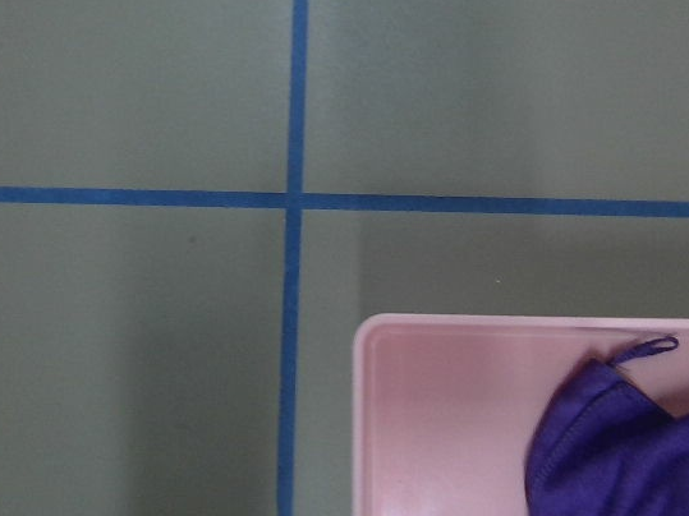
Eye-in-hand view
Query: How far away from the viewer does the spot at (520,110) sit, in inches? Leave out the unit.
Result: 13.7
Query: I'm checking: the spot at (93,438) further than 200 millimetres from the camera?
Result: Yes.
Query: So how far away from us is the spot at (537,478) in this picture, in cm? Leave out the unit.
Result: 32.3
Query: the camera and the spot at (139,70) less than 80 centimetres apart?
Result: Yes.
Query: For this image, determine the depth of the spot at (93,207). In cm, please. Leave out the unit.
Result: 34.8
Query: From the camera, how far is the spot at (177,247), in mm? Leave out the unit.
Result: 346
